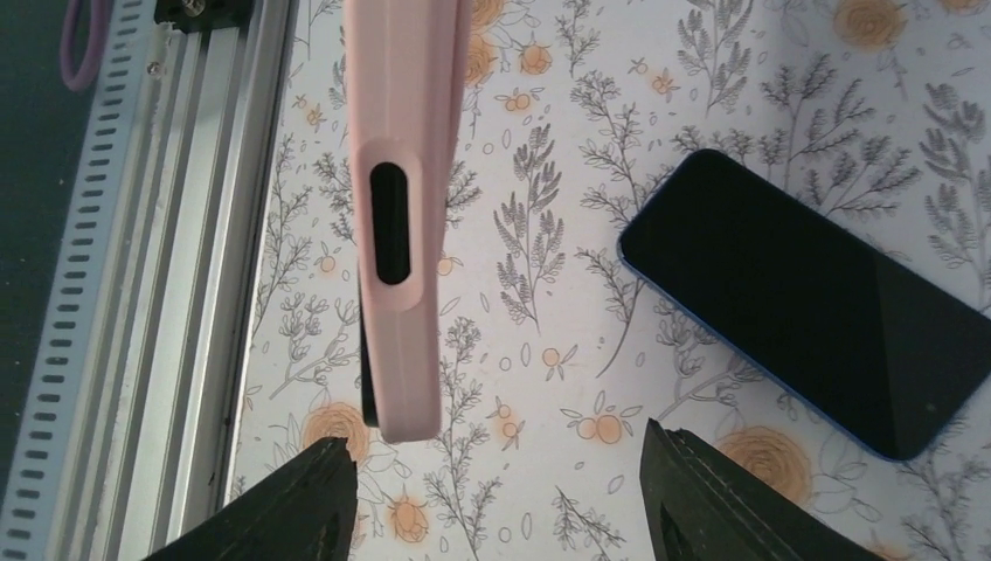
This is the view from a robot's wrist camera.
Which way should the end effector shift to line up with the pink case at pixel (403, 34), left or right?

left

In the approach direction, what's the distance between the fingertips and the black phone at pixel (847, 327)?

114 millimetres

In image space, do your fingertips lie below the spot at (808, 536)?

no

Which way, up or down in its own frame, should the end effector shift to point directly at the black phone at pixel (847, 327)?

down

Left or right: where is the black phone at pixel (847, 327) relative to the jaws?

right

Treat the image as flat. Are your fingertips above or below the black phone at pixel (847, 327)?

below

